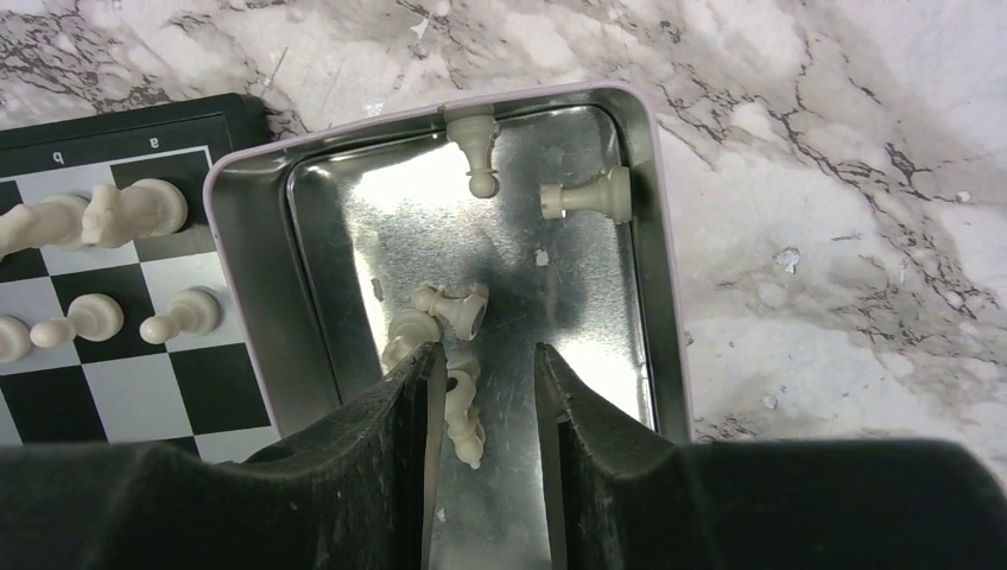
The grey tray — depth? 7.0 in.
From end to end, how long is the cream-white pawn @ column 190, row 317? 0.9 in.
